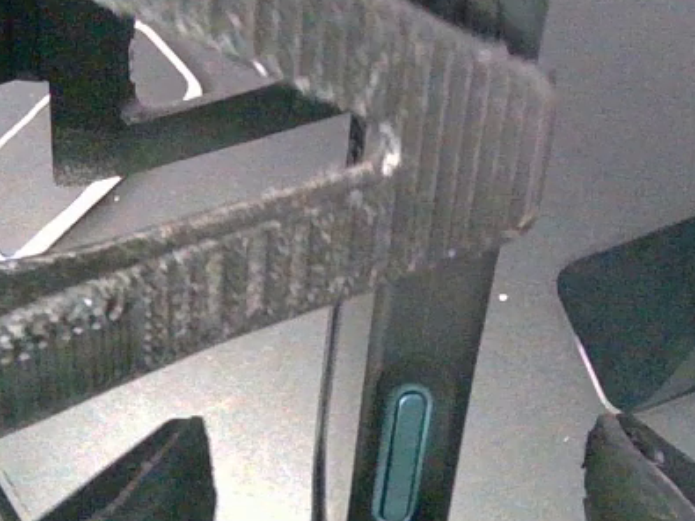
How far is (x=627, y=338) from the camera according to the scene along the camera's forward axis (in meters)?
0.29

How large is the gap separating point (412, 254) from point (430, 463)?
0.097 feet

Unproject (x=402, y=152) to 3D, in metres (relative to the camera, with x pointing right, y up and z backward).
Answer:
(0.005, 0.009, -0.059)

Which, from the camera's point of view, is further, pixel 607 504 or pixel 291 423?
pixel 291 423

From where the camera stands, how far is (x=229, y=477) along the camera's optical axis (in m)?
0.33

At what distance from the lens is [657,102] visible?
31.4 centimetres

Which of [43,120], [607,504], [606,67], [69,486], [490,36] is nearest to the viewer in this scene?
[490,36]

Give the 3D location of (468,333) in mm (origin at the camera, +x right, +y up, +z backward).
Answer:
(13, -8, -75)

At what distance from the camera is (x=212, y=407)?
1.130ft

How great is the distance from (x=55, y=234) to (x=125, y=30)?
28.8 centimetres

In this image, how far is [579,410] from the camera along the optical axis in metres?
0.29

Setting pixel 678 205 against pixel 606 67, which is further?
pixel 606 67

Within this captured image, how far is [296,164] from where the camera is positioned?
0.37 meters

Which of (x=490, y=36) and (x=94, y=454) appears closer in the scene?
(x=490, y=36)

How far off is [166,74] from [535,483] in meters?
0.29

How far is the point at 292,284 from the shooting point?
62mm

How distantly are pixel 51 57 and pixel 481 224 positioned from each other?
0.10 m

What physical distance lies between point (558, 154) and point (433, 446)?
0.27 m

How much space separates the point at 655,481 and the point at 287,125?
0.10 m

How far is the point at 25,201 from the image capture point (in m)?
0.40

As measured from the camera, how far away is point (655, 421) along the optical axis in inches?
11.08

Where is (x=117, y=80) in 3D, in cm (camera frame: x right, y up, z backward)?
(-4.5, 3.6, -13.5)

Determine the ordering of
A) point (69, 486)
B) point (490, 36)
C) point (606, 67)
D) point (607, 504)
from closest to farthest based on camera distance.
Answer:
point (490, 36) < point (607, 504) < point (606, 67) < point (69, 486)
